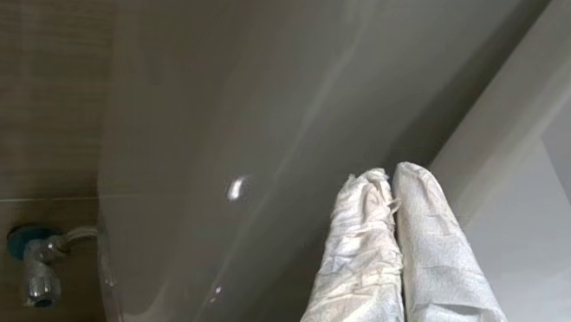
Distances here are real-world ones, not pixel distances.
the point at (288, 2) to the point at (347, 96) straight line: 2.9 cm
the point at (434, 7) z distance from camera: 13.3 cm
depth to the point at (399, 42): 14.3 cm
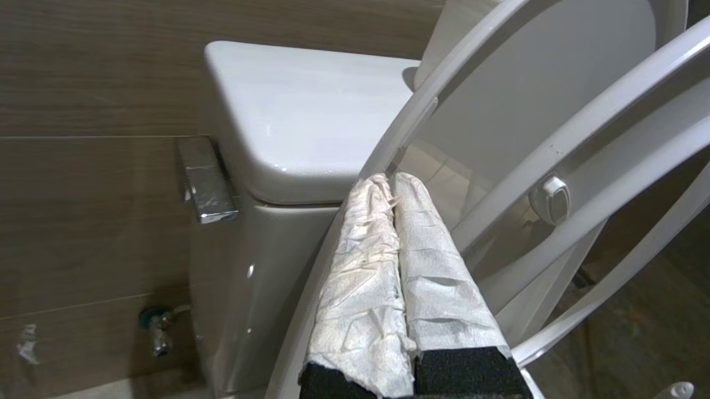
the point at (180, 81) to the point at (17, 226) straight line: 27.6 cm
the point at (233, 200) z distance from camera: 29.6 cm
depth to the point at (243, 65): 34.4 cm
